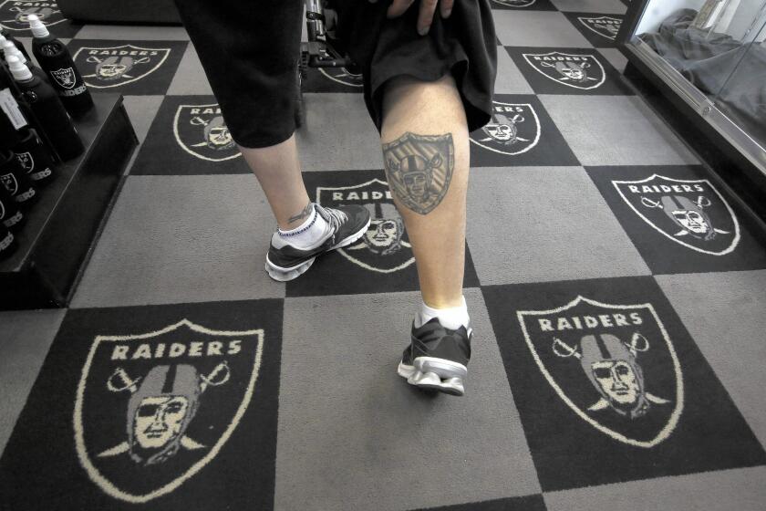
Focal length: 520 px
Ranking the white sock @ (444,316) and the black and white sneaker @ (335,238) by depth, the farther comes out as the black and white sneaker.
Point (475,237) lies at roughly 1228 mm from the camera.
In camera coordinates, the black water bottle @ (47,110) has a depth of 1061 mm.
As far as I can tell, point (258,354) is 990 mm from the camera.
The distance from the camera to point (435,428) is 916 mm.
